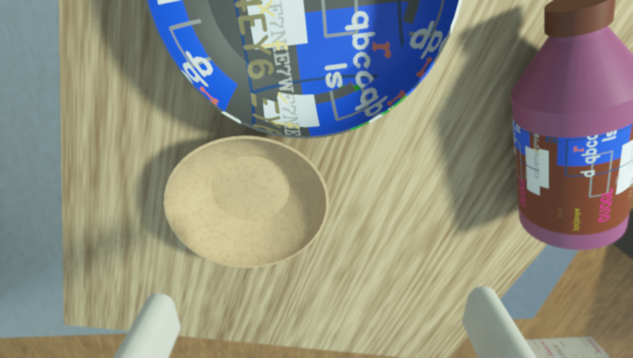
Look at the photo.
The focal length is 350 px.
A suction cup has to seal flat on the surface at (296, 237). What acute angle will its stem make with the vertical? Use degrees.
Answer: Approx. 49°
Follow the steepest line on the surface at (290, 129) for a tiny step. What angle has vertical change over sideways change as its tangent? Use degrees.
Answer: Approx. 83°
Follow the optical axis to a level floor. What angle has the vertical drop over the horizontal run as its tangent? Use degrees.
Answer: Approx. 58°
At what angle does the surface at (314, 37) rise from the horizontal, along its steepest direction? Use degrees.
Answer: Approx. 0°
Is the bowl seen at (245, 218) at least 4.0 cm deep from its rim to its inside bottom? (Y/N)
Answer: N
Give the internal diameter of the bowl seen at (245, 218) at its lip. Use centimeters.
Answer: Approx. 10.3 cm
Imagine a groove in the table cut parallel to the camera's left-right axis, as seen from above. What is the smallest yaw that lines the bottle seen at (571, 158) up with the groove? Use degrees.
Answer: Approx. 69°
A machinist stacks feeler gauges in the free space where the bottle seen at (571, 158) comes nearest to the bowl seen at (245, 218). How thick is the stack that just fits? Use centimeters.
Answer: Approx. 12.7 cm
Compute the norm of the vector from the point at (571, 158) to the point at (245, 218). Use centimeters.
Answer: Approx. 21.5 cm
